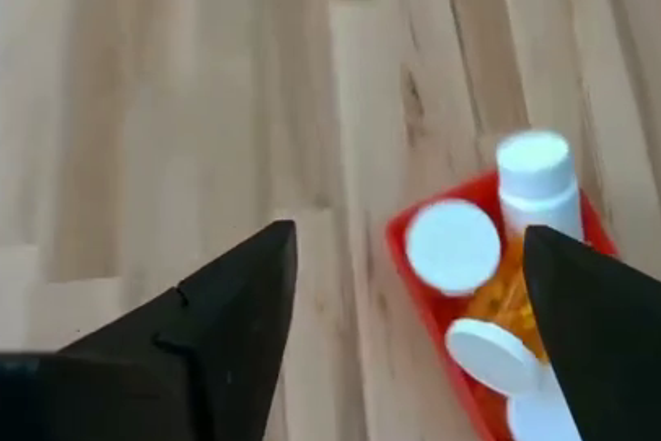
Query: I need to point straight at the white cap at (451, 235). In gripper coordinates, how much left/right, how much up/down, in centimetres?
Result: 2.9 right, 6.7 down
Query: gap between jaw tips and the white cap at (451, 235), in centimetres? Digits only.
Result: 15.2
